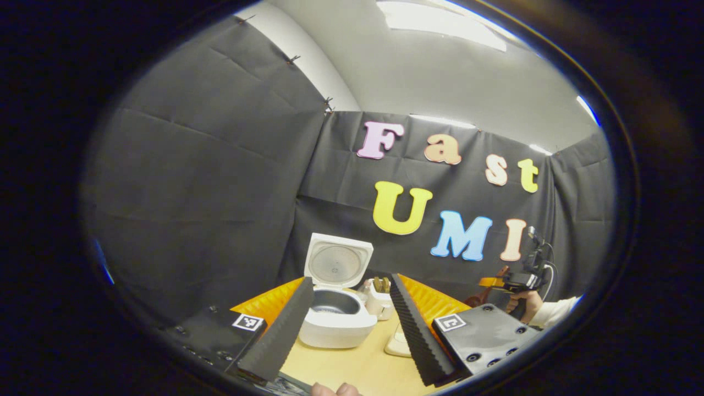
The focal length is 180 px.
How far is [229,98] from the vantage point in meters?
0.540

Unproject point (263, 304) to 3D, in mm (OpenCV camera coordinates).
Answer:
(-59, 78, 87)

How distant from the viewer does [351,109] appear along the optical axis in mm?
2806

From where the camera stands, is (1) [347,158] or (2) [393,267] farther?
(1) [347,158]

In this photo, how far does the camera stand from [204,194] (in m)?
0.569

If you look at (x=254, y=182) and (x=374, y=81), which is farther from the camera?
(x=374, y=81)

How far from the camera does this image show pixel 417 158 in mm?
1093

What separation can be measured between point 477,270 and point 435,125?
3.932 ft

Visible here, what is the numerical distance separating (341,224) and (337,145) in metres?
0.678

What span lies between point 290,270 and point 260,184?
2.371ft

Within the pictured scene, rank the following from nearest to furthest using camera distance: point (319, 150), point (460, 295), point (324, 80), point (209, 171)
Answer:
point (209, 171), point (460, 295), point (319, 150), point (324, 80)

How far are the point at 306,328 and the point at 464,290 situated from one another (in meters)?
0.993

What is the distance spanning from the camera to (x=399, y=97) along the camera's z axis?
245.8 cm

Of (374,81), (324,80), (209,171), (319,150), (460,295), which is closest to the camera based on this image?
(209,171)

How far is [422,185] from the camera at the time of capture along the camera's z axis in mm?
1046

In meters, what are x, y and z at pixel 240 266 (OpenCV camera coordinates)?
(-0.625, 0.413, 0.773)

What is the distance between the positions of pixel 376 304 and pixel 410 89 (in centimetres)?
306.5

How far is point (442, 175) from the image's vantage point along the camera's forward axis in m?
1.021

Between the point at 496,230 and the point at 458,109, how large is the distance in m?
2.393

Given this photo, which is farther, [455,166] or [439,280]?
[455,166]

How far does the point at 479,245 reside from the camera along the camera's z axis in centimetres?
86.8

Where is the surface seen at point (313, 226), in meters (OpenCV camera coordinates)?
(-0.262, 0.196, 1.148)

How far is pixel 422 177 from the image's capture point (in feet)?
3.465
